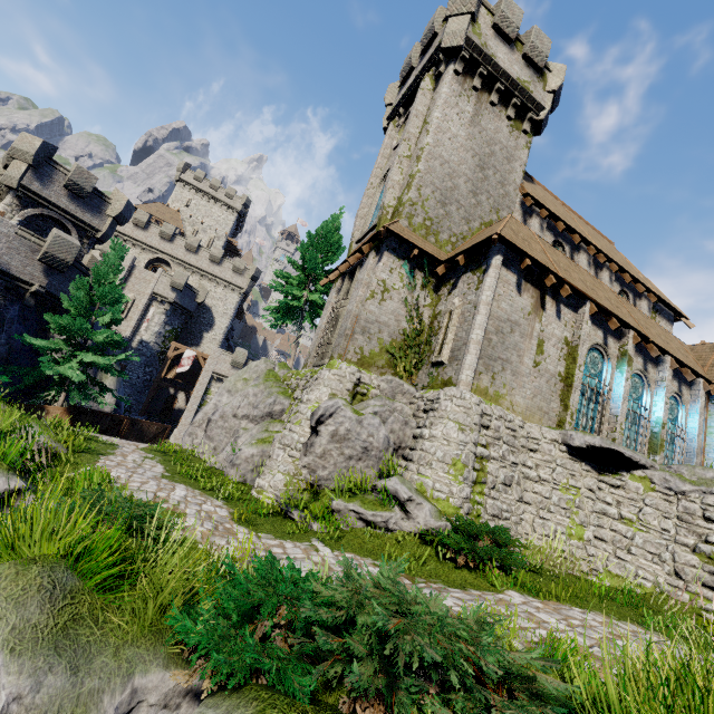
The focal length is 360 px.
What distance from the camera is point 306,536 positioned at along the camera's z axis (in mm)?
8023

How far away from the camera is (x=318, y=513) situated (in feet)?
29.3

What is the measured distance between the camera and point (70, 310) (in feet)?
63.2

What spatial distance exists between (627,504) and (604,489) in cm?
70

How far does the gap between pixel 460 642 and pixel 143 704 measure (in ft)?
9.75

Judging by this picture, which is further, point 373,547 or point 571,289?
point 571,289

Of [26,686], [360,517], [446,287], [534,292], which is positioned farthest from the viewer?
[446,287]

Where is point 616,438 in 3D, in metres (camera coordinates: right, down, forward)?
(10.47, 3.31, 14.41)

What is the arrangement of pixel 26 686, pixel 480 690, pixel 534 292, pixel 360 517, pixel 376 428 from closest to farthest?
pixel 26 686 < pixel 480 690 < pixel 360 517 < pixel 376 428 < pixel 534 292

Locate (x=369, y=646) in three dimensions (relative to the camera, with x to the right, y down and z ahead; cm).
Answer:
(12, 281, 346)

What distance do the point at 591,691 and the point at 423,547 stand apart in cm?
361

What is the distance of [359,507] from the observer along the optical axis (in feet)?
28.5

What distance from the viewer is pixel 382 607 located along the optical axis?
3.51 metres

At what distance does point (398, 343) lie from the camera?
14.6 meters

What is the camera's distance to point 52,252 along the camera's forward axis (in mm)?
20359

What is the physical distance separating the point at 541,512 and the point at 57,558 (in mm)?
12153

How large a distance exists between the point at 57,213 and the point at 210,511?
88.6 feet

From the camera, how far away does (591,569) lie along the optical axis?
1071 centimetres

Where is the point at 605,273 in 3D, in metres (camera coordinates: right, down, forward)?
(14.34, -4.80, 20.62)

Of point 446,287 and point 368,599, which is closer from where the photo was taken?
point 368,599

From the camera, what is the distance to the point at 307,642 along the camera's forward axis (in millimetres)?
3273

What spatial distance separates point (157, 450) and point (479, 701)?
13.8 meters

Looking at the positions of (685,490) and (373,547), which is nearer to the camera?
(373,547)
